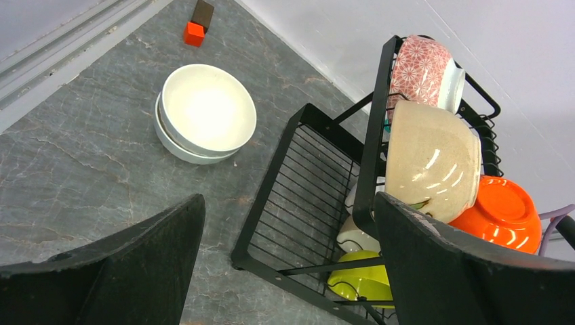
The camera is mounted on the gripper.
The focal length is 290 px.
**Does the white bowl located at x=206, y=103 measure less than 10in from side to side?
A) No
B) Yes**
B

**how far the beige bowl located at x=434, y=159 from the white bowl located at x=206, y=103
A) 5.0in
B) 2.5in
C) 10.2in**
C

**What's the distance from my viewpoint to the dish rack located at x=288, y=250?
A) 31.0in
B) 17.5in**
B

